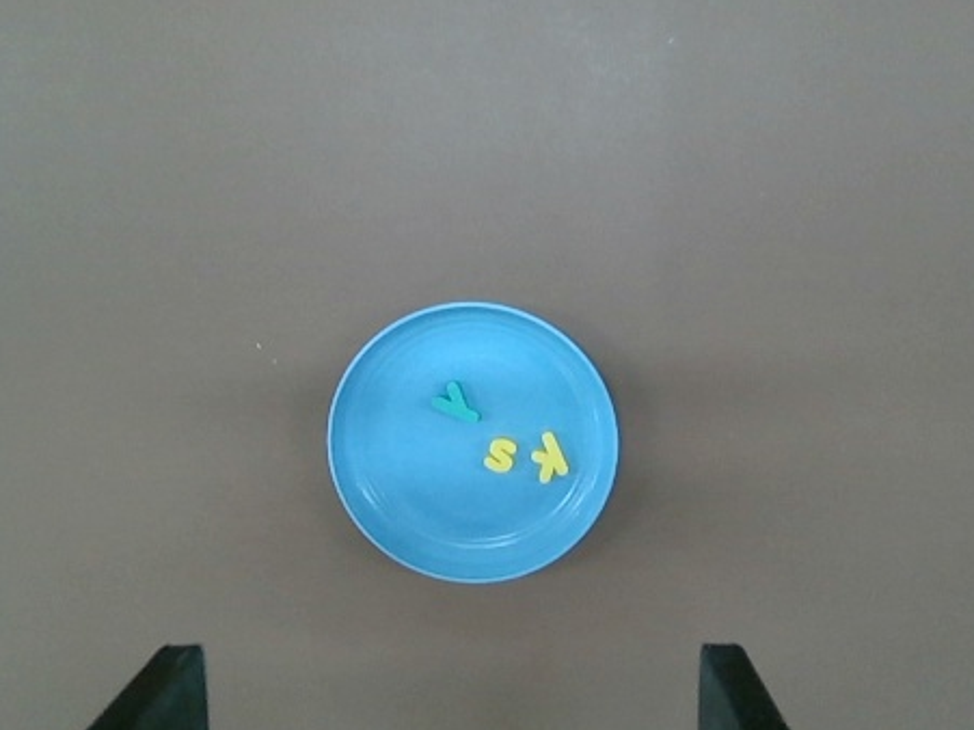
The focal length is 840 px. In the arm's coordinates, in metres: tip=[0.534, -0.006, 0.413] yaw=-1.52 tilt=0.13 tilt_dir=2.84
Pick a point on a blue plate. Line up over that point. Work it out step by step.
Blue plate: at (391, 467)
Spot straight below the gripper: (518, 316)
Gap right in the picture ≈ -0.092 m
Gap up in the picture ≈ -0.109 m
Picture right, in the arm's axes = (cos(yaw), sin(yaw)) = (cos(-1.52), sin(-1.52)) = (0.051, -0.999)
Picture up, in the arm's axes = (-sin(yaw), cos(yaw)) = (0.999, 0.051)
Move = gap right × picture right + gap up × picture up = -0.092 × (0.051, -0.999) + (-0.109) × (0.999, 0.051) = (-0.114, 0.086) m
Target = tip + move = (0.534, -0.006) + (-0.114, 0.086) = (0.420, 0.080) m
Distance to move = √((-0.114)² + 0.086²) = 0.143 m
Lined up before moving (within 0.02 m)? 0.143 ≥ 0.02, so no
